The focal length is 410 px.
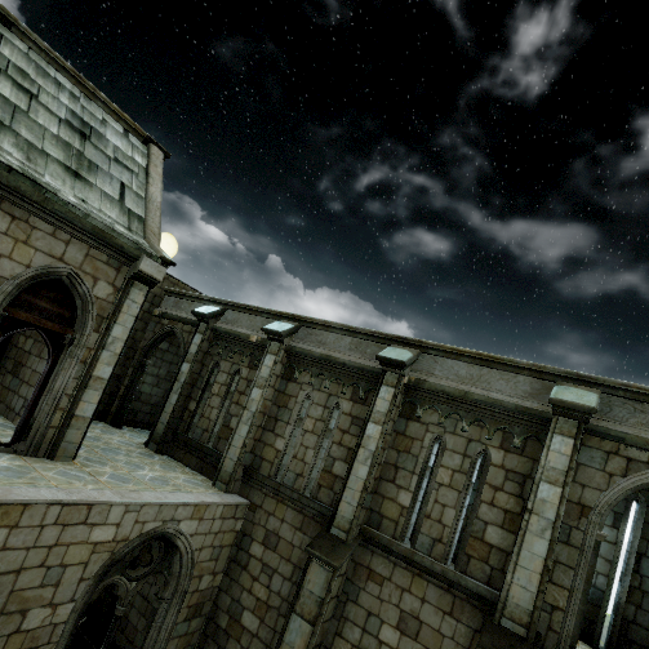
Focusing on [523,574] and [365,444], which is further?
[365,444]

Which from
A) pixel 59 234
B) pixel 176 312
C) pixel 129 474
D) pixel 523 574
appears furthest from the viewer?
pixel 176 312

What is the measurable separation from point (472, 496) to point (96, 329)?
404 inches

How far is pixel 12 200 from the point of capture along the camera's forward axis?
7.63 m

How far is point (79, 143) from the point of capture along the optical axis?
956 cm

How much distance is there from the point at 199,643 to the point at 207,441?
5062mm

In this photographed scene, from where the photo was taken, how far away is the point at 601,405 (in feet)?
25.0

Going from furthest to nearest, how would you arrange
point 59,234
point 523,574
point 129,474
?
point 129,474
point 59,234
point 523,574

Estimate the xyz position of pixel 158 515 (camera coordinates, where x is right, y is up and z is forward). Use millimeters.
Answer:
(-3436, -3991, 8358)

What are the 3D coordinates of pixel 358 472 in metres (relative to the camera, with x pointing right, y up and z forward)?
(0.77, -3.41, 9.13)

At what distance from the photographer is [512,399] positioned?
834 cm

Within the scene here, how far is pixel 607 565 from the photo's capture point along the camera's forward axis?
8.94m

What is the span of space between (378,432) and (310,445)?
2.10 meters

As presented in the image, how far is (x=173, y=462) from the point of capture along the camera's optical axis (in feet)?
39.8

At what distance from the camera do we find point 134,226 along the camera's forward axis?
396 inches

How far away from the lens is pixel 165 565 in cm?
904

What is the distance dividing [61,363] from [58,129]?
4.91 metres

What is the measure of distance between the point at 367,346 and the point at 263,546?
5.67 metres

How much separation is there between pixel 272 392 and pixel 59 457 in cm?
510

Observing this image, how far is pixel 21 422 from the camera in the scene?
8345mm

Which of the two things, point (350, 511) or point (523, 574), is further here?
point (350, 511)

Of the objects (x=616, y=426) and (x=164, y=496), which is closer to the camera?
(x=616, y=426)

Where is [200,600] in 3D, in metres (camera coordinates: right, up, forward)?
(-3.04, -6.83, 9.74)
